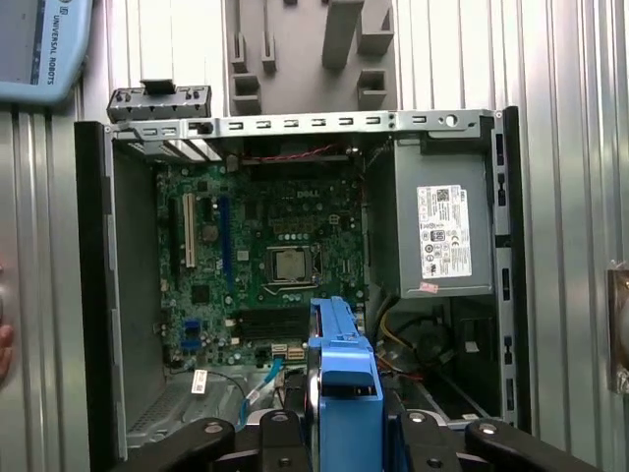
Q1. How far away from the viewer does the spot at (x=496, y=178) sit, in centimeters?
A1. 32cm

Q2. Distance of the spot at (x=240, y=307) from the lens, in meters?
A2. 0.47m

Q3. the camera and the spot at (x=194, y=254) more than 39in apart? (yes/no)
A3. No

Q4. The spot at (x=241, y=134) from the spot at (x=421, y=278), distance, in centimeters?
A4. 19cm

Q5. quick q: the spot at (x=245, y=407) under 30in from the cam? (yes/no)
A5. Yes

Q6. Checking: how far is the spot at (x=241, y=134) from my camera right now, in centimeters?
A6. 31cm

